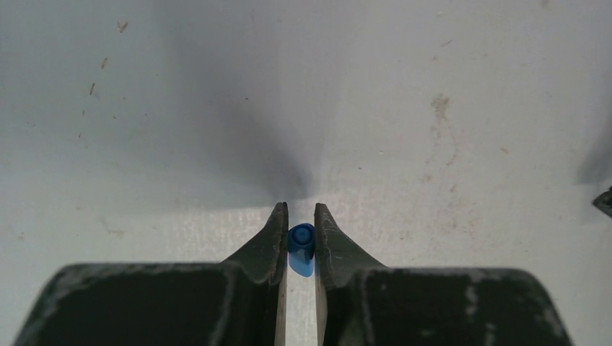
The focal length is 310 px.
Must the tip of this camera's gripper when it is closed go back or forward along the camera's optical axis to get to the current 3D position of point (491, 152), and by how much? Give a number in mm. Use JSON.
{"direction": "forward", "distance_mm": 30}

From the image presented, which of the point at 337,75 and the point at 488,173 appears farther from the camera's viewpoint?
the point at 488,173

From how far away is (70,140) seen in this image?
123 mm

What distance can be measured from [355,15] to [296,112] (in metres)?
0.048

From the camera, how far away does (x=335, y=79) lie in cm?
14.1

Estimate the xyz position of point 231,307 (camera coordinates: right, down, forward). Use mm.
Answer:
(-11, 18, 42)

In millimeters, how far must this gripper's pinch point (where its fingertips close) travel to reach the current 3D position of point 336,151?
33

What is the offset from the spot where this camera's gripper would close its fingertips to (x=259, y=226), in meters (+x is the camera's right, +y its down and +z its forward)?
(-0.023, 0.009, 0.010)

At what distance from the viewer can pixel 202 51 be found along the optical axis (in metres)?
0.123

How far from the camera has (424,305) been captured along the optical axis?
0.033 m

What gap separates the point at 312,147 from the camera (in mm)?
150

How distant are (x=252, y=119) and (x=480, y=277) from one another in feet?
0.388

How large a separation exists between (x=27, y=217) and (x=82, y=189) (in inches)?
1.00

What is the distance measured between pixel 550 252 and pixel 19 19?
32.5 cm

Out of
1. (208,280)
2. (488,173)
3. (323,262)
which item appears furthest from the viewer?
(488,173)

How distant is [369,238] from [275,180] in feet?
0.224

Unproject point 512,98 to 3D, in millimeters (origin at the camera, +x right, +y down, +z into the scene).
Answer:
(112, -41, 169)

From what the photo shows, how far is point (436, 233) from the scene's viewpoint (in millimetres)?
192

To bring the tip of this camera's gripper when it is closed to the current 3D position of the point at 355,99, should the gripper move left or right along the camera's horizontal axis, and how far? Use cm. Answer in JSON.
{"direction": "right", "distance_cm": 2.5}

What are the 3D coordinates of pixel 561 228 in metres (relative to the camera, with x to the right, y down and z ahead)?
(0.182, 0.039, 0.221)

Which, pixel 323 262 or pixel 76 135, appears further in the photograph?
pixel 76 135

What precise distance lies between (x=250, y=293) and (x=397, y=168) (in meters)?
0.136

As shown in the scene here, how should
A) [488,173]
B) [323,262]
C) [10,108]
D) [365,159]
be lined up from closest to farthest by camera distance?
[323,262] → [10,108] → [365,159] → [488,173]

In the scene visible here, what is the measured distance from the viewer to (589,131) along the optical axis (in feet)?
0.631

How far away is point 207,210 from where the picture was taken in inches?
5.85

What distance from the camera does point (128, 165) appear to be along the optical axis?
0.434 feet

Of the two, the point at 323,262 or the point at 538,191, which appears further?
the point at 538,191
